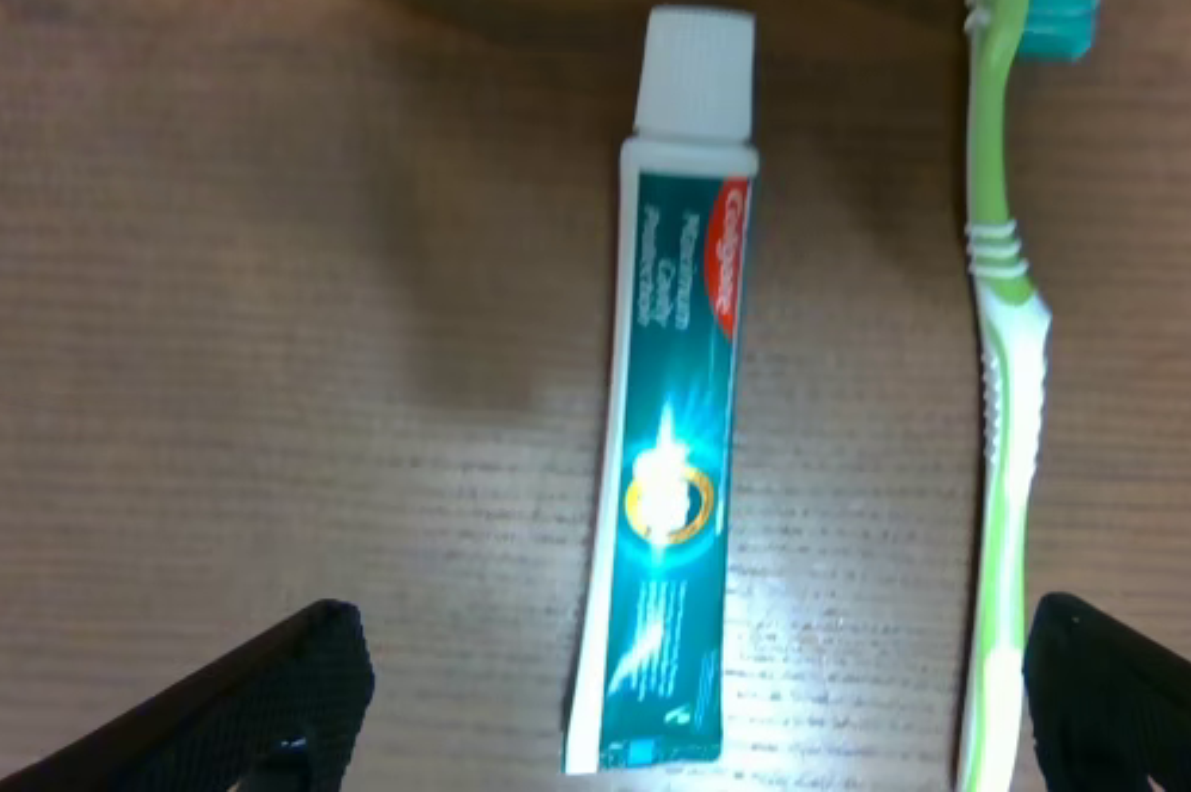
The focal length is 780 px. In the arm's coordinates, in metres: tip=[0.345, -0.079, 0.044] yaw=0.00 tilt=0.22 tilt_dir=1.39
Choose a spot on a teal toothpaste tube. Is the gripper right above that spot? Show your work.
Teal toothpaste tube: pixel (648, 719)
Where the gripper would land: (662, 511)
Gap right in the picture: about -0.003 m
Gap up in the picture: about -0.048 m
Picture right, in the arm's axes = (cos(yaw), sin(yaw)) = (cos(0.00), sin(0.00)) = (1.000, 0.000)
Picture up, in the arm's axes = (-sin(yaw), cos(yaw)) = (0.000, 1.000)
Move = gap right * picture right + gap up * picture up = -0.003 * (1.000, 0.000) + (-0.048) * (0.000, 1.000) = (-0.003, -0.048) m
Target = tip + move = (0.345, -0.079) + (-0.003, -0.048) = (0.342, -0.127) m
Length of the move = sqrt((-0.003)^2 + (-0.048)^2) = 0.048 m
Lined up (within 0.02 m)? 0.048 >= 0.02, so no
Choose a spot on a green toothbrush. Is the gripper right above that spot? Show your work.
Green toothbrush: pixel (1034, 1)
Where the gripper would land: (662, 511)
Gap right in the picture: about 0.057 m
Gap up in the picture: about 0.083 m
Picture right, in the arm's axes = (cos(yaw), sin(yaw)) = (cos(0.00), sin(0.00)) = (1.000, 0.000)
Picture up, in the arm's axes = (-sin(yaw), cos(yaw)) = (0.000, 1.000)
Move = gap right * picture right + gap up * picture up = 0.057 * (1.000, 0.000) + 0.083 * (0.000, 1.000) = (0.057, 0.083) m
Target = tip + move = (0.345, -0.079) + (0.057, 0.083) = (0.402, 0.004) m
Length of the move = sqrt(0.057^2 + 0.083^2) = 0.101 m
Lined up (within 0.02 m)? 0.101 >= 0.02, so no
